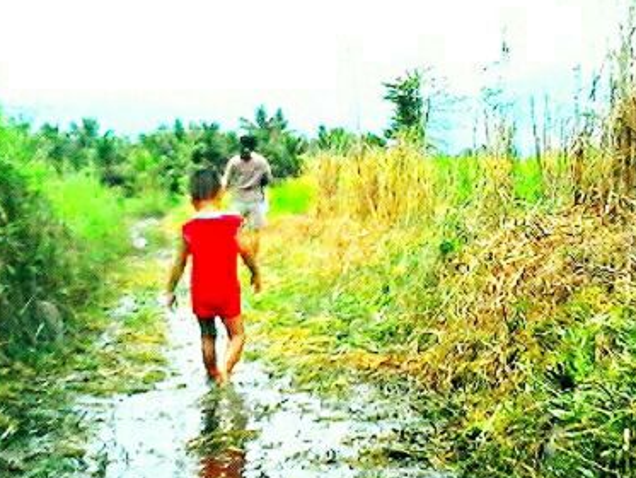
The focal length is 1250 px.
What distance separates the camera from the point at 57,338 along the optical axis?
1014cm

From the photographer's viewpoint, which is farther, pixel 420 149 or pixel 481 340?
pixel 420 149

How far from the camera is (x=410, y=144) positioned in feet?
42.7

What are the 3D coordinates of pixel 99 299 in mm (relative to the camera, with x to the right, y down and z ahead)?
(-2366, 656, 13513)

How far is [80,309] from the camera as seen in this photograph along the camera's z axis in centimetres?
1221

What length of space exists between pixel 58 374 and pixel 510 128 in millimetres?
3745

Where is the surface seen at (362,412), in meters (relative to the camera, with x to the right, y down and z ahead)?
(0.25, 0.99, 7.22)

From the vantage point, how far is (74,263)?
13.1 m

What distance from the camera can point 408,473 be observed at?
583cm

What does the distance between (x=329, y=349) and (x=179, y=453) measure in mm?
2878

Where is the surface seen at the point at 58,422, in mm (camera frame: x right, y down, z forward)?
(-1498, 1059, 7210)

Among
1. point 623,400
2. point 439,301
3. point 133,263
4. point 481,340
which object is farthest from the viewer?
point 133,263

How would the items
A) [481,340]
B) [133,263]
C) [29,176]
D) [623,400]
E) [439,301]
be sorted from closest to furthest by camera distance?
[623,400]
[481,340]
[439,301]
[29,176]
[133,263]

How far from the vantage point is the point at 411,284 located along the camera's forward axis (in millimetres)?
9227

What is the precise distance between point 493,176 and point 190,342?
3232 millimetres

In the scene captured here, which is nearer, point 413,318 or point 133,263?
point 413,318

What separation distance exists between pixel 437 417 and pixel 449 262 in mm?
2168

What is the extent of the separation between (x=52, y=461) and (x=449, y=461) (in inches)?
77.8

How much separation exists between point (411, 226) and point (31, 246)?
3485 millimetres

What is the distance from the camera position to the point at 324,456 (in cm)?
621

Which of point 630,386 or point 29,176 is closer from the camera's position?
point 630,386

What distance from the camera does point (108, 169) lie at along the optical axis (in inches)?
1621

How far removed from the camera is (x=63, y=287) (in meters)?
11.8
